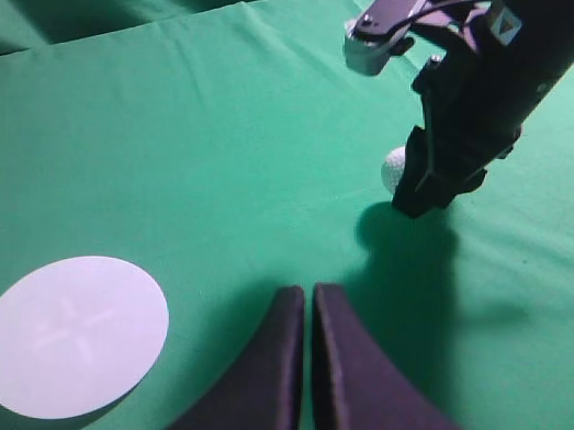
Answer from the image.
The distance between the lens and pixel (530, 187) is 0.43 meters.
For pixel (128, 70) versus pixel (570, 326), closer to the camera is pixel (570, 326).
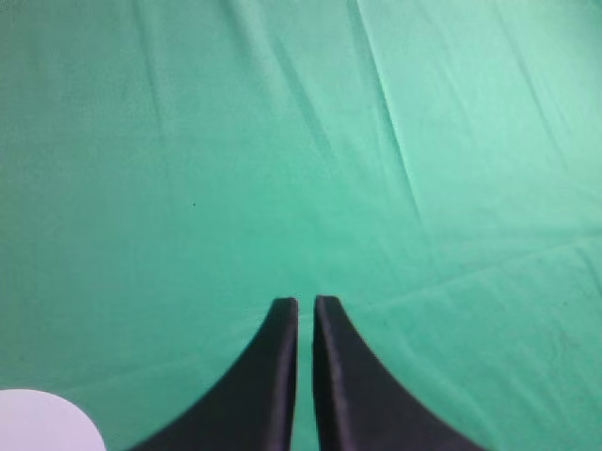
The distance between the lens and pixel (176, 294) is 0.34 meters.
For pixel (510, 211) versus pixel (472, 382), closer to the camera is pixel (472, 382).
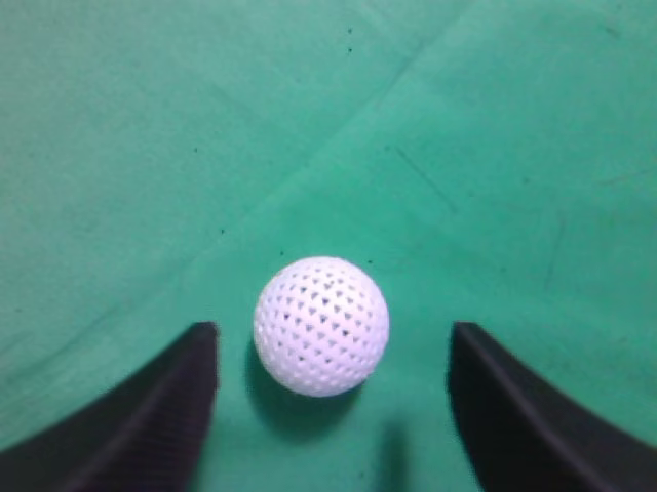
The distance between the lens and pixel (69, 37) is 0.16 meters.
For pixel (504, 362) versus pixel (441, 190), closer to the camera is pixel (504, 362).
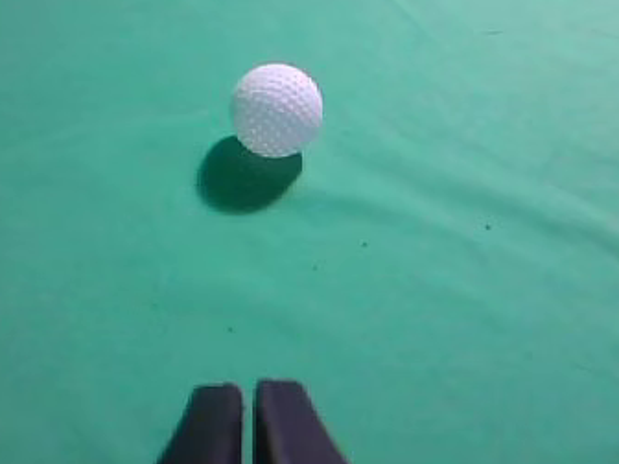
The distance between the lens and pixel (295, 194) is 0.38 meters.
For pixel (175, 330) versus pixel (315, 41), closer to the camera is pixel (175, 330).
